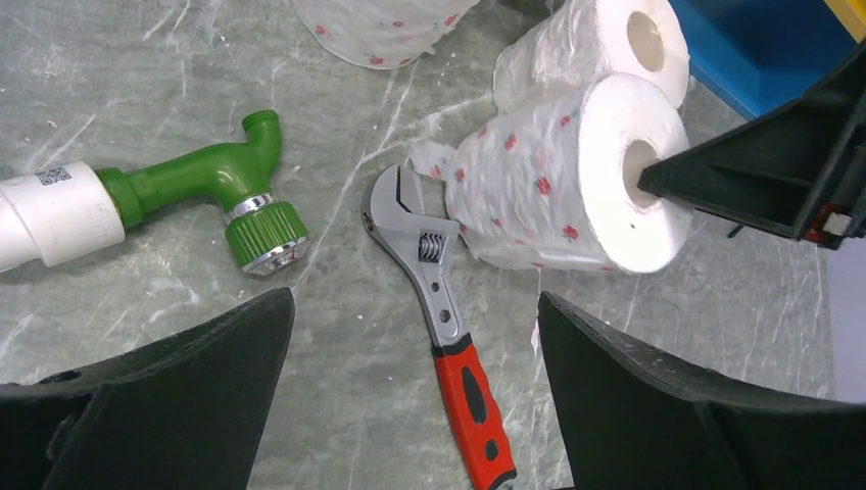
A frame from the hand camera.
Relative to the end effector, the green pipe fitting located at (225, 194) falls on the left.
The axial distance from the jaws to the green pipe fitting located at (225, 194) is 7.9 centimeters.
